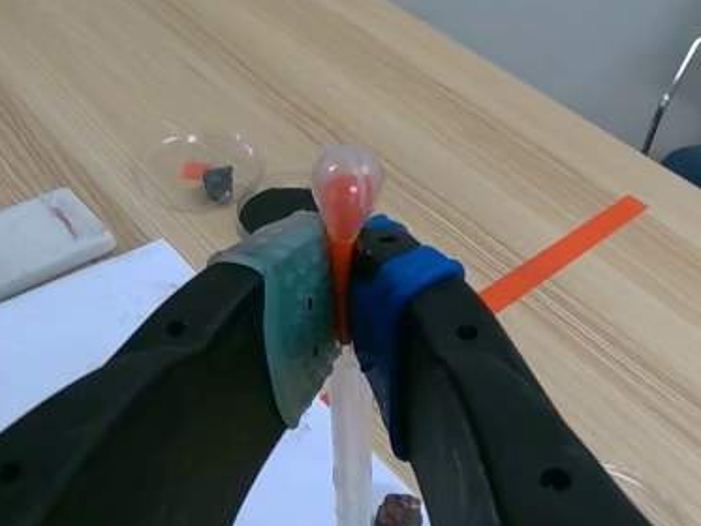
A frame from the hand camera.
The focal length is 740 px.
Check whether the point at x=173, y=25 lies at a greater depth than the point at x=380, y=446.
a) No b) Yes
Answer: b
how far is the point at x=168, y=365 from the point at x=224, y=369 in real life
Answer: 12 mm.
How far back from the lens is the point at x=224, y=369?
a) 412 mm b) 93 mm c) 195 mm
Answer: b
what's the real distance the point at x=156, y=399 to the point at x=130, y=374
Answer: 4 mm.
